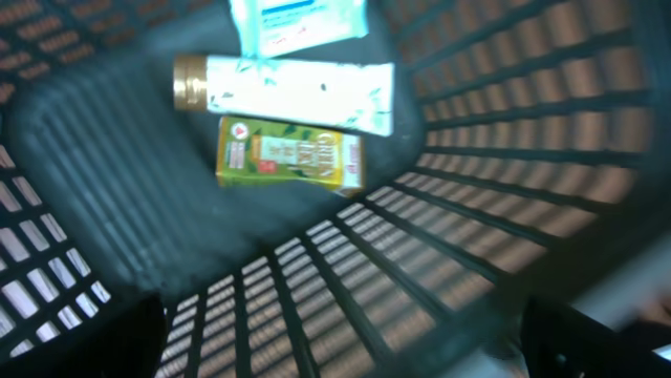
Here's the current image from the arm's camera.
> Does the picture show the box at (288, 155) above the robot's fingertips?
Yes
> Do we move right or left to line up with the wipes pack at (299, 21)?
Left
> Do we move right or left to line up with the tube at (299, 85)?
Left
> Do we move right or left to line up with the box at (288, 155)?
Left
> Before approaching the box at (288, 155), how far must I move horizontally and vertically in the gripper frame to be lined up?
Left: 0.045 m; down: 0.038 m
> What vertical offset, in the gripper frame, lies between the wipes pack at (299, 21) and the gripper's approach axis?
Up: 0.074 m
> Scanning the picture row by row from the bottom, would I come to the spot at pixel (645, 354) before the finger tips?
Yes
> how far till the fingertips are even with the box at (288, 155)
Around 0.225 m
